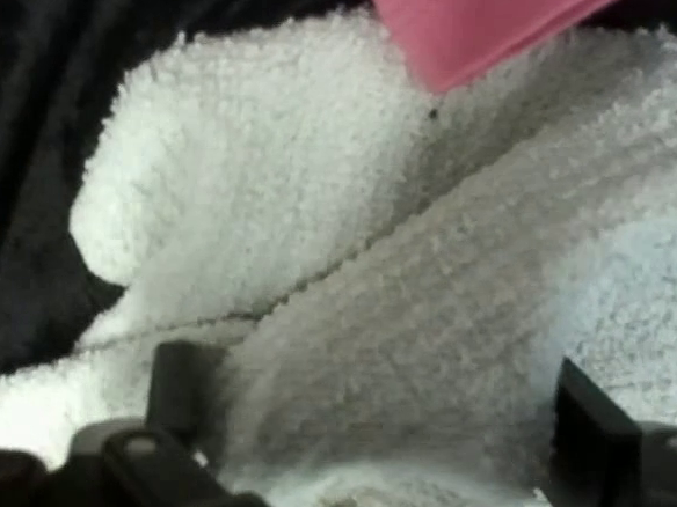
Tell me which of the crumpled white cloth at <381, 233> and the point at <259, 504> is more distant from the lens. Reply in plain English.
That would be the crumpled white cloth at <381, 233>.
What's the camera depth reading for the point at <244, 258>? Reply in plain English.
That's 171 mm.
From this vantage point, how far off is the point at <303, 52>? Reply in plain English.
Close to 162 mm.
